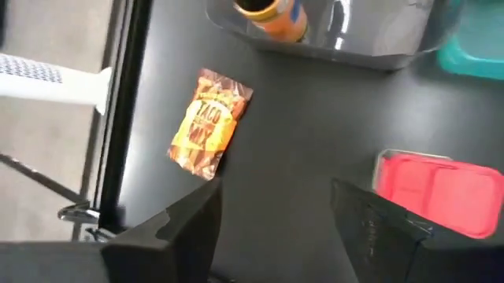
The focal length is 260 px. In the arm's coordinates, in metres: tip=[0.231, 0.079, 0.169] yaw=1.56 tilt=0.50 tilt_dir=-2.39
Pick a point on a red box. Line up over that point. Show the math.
Red box: at (437, 196)
Going straight down, the gripper lands at: (321, 162)
Offset right in the picture ≈ 0.085 m
Offset up in the picture ≈ -0.017 m
Picture right, in the arm's axes = (cos(yaw), sin(yaw)) = (cos(1.56), sin(1.56)) = (0.011, 1.000)
Picture up, in the arm's axes = (-sin(yaw), cos(yaw)) = (-1.000, 0.011)
Move = offset right × picture right + offset up × picture up = 0.085 × (0.011, 1.000) + (-0.017) × (-1.000, 0.011) = (0.018, 0.085) m
Goal = tip + move = (0.231, 0.079) + (0.018, 0.085) = (0.249, 0.164) m
Length of the move = √(0.018² + 0.085²) = 0.087 m
Lined up before the move (within 0.02 m)? 0.087 ≥ 0.02, so no
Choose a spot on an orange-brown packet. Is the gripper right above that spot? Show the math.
Orange-brown packet: at (206, 122)
Going straight down, the gripper lands at: (321, 162)
Offset right in the picture ≈ -0.132 m
Offset up in the picture ≈ 0.046 m
Picture right, in the arm's axes = (cos(yaw), sin(yaw)) = (cos(1.56), sin(1.56)) = (0.011, 1.000)
Picture up, in the arm's axes = (-sin(yaw), cos(yaw)) = (-1.000, 0.011)
Move = offset right × picture right + offset up × picture up = -0.132 × (0.011, 1.000) + 0.046 × (-1.000, 0.011) = (-0.047, -0.131) m
Goal = tip + move = (0.231, 0.079) + (-0.047, -0.131) = (0.184, -0.052) m
Length of the move = √((-0.047)² + (-0.131)²) = 0.139 m
Lined up (within 0.02 m)? 0.139 ≥ 0.02, so no
